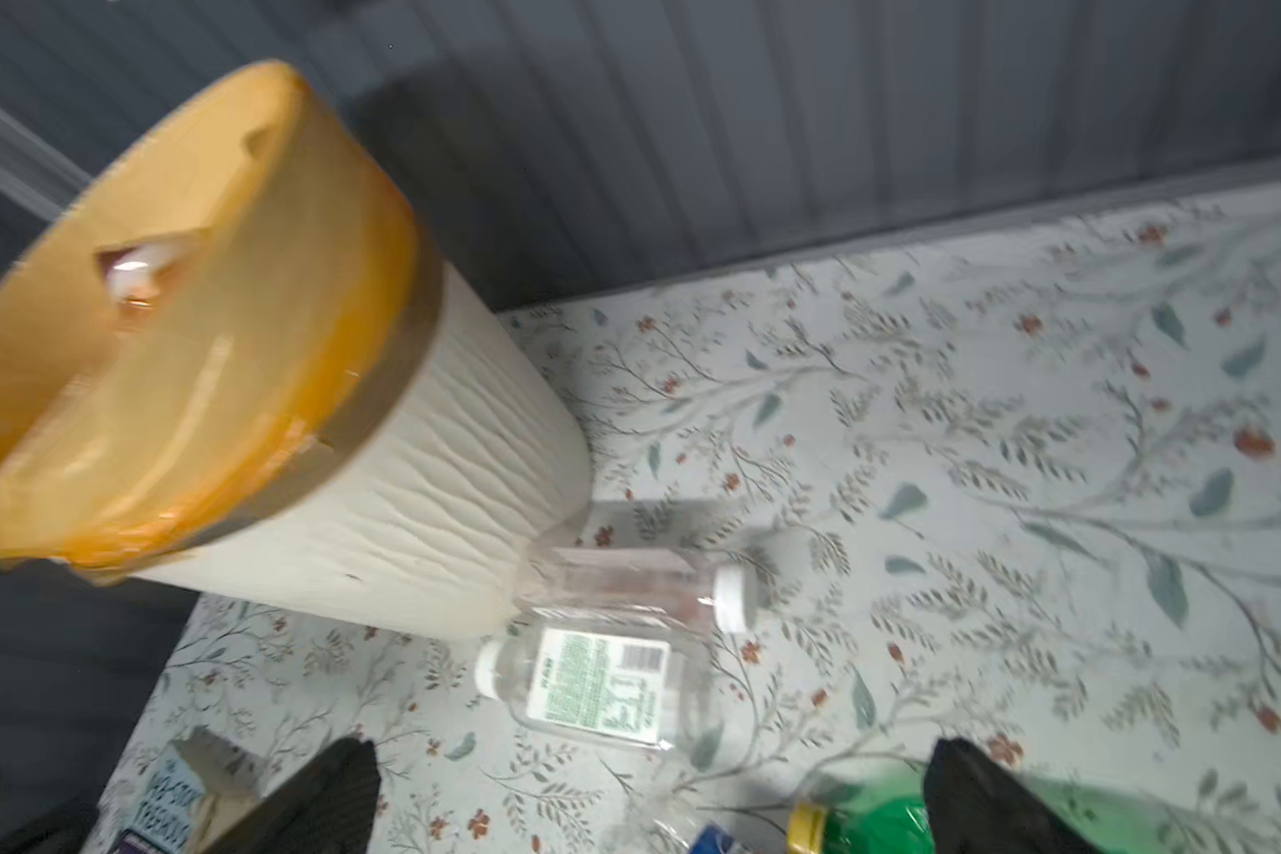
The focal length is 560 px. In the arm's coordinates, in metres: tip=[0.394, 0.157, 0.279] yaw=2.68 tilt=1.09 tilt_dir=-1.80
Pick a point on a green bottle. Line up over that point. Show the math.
Green bottle: pixel (858, 842)
Going straight down, the gripper lands at: (855, 822)
Error right in the picture ~ 0.002 m
Error up in the picture ~ -0.008 m
Picture right, in the arm's axes = (cos(yaw), sin(yaw)) = (cos(2.68), sin(2.68)) = (-0.895, 0.445)
Picture up, in the arm's axes = (-sin(yaw), cos(yaw)) = (-0.445, -0.895)
Move = error right * picture right + error up * picture up = 0.002 * (-0.895, 0.445) + (-0.008) * (-0.445, -0.895) = (0.002, 0.008) m
Target = tip + move = (0.394, 0.157) + (0.002, 0.008) = (0.396, 0.165) m
Length of the move = sqrt(0.002**2 + 0.008**2) = 0.008 m
Lined up before moving (within 0.02 m)? 0.008 < 0.02, so yes
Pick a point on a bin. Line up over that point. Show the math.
Bin: pixel (287, 430)
Going straight down, the gripper lands at: (855, 822)
Error right in the picture ~ -0.183 m
Error up in the picture ~ 0.127 m
Picture right, in the arm's axes = (cos(yaw), sin(yaw)) = (cos(2.68), sin(2.68)) = (-0.895, 0.445)
Picture up, in the arm's axes = (-sin(yaw), cos(yaw)) = (-0.445, -0.895)
Move = error right * picture right + error up * picture up = -0.183 * (-0.895, 0.445) + 0.127 * (-0.445, -0.895) = (0.107, -0.195) m
Target = tip + move = (0.394, 0.157) + (0.107, -0.195) = (0.501, -0.038) m
Length of the move = sqrt(0.107**2 + (-0.195)**2) = 0.222 m
Lined up before moving (within 0.02 m)? 0.222 >= 0.02, so no
